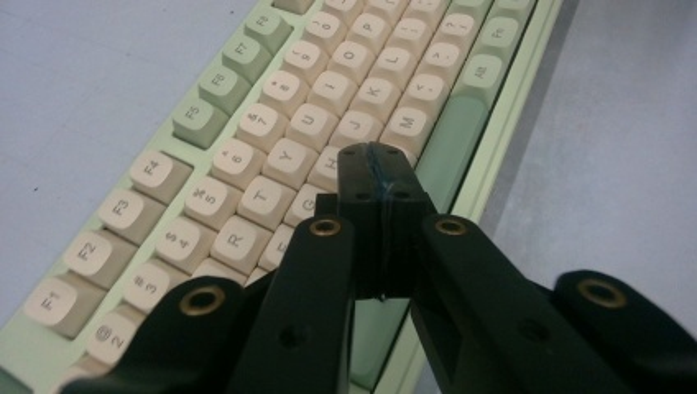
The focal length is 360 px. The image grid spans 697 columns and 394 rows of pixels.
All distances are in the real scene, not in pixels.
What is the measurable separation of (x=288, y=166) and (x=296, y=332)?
0.309 ft

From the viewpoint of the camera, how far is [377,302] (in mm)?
118

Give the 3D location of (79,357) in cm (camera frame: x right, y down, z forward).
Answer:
(-9.4, 5.6, 12.4)

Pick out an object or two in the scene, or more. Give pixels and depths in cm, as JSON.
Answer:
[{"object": "green space bar", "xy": [447, 148], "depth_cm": 13.7}]

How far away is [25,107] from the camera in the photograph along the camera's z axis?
0.732ft

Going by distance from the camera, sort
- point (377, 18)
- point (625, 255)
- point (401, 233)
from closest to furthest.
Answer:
point (401, 233) → point (625, 255) → point (377, 18)

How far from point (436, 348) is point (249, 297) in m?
0.039

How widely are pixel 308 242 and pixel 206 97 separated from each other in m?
0.111

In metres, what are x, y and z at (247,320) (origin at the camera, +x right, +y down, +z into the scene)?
(-0.018, 0.022, 0.063)

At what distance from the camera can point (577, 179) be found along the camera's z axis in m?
0.153

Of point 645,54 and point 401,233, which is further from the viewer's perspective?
point 645,54

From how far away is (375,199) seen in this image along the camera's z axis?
0.271 ft

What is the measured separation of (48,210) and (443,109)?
0.207m

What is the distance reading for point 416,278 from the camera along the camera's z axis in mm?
84

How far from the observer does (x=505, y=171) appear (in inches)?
6.28

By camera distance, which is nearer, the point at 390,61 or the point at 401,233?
the point at 401,233

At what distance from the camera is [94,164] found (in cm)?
19.6

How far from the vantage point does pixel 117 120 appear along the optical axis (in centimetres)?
20.7
